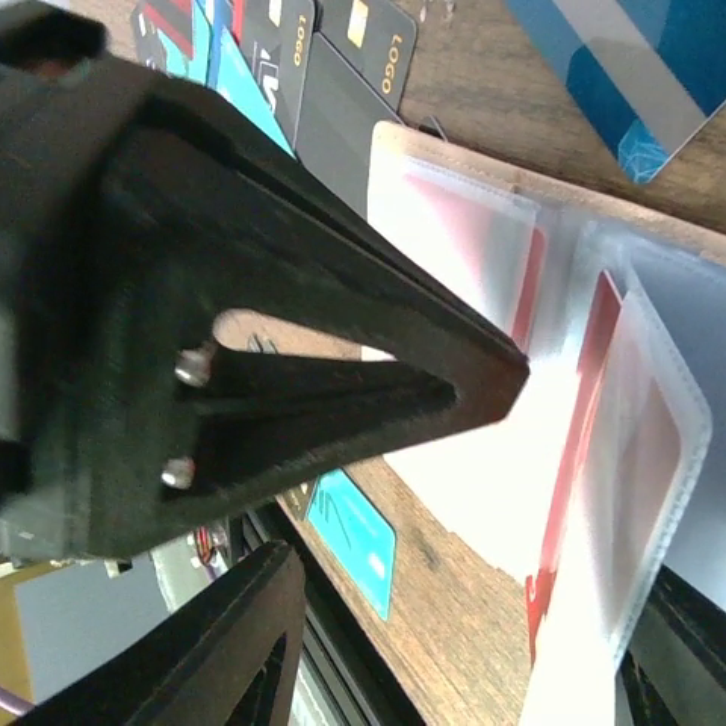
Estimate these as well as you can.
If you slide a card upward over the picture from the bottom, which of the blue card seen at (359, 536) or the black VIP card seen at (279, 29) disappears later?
The black VIP card.

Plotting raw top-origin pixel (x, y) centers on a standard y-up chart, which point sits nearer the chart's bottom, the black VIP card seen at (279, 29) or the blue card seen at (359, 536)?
The black VIP card.

